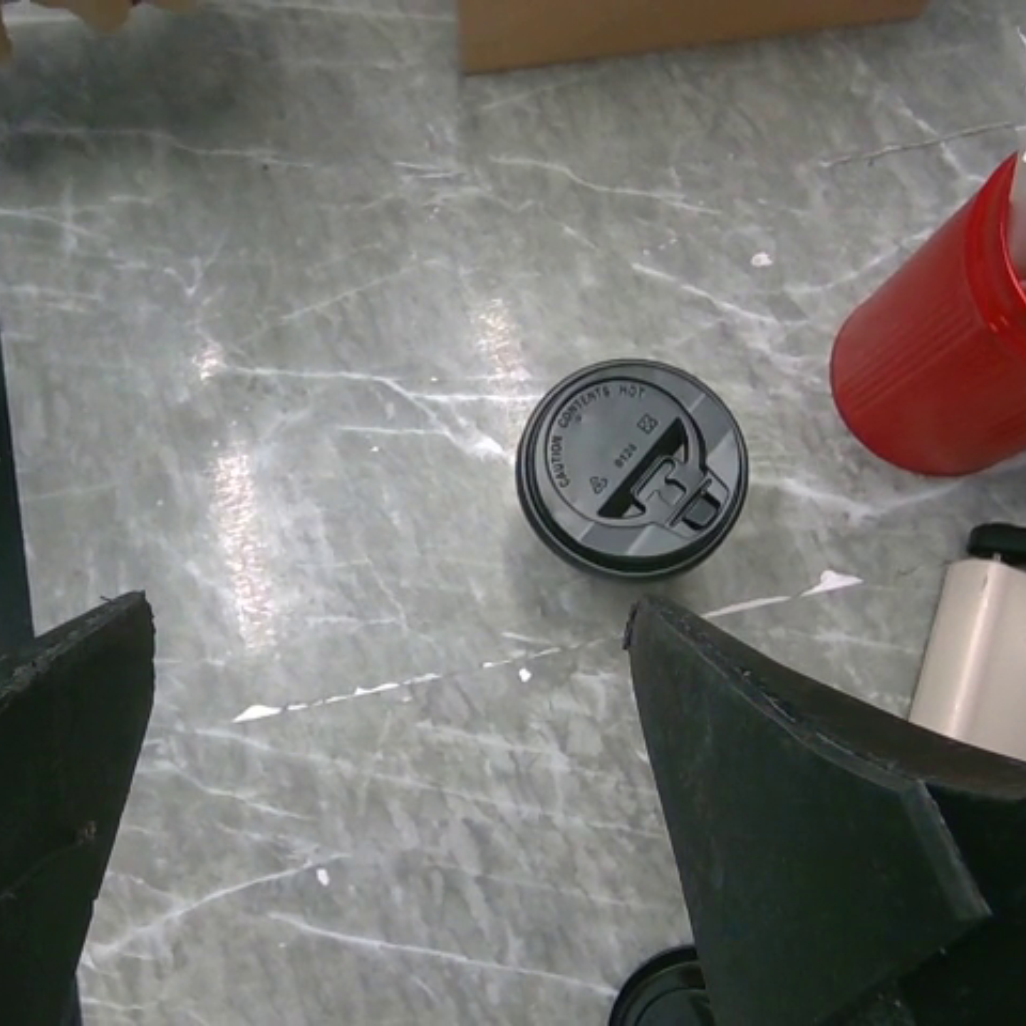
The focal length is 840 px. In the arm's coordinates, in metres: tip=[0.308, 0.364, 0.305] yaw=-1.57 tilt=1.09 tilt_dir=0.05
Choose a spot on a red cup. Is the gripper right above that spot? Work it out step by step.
Red cup: pixel (954, 379)
Where the gripper would land: (468, 665)
Offset right in the picture ≈ 0.204 m
Offset up in the picture ≈ 0.112 m
Picture right, in the arm's axes = (cos(yaw), sin(yaw)) = (cos(-1.57), sin(-1.57)) = (0.001, -1.000)
Picture up, in the arm's axes = (-sin(yaw), cos(yaw)) = (1.000, 0.001)
Move = offset right · picture right + offset up · picture up = 0.204 · (0.001, -1.000) + 0.112 · (1.000, 0.001) = (0.112, -0.204) m
Target = tip + move = (0.308, 0.364) + (0.112, -0.204) = (0.420, 0.160) m
Distance to move = √(0.112² + (-0.204)²) = 0.233 m
Lined up (within 0.02 m)? 0.233 ≥ 0.02, so no
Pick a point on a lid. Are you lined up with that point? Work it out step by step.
Lid: pixel (631, 460)
Where the gripper would land: (468, 665)
Offset right in the picture ≈ 0.069 m
Offset up in the picture ≈ 0.075 m
Picture right, in the arm's axes = (cos(yaw), sin(yaw)) = (cos(-1.57), sin(-1.57)) = (0.001, -1.000)
Picture up, in the arm's axes = (-sin(yaw), cos(yaw)) = (1.000, 0.001)
Move = offset right · picture right + offset up · picture up = 0.069 · (0.001, -1.000) + 0.075 · (1.000, 0.001) = (0.075, -0.069) m
Target = tip + move = (0.308, 0.364) + (0.075, -0.069) = (0.383, 0.295) m
Distance to move = √(0.075² + (-0.069)²) = 0.102 m
Lined up (within 0.02 m)? 0.102 ≥ 0.02, so no
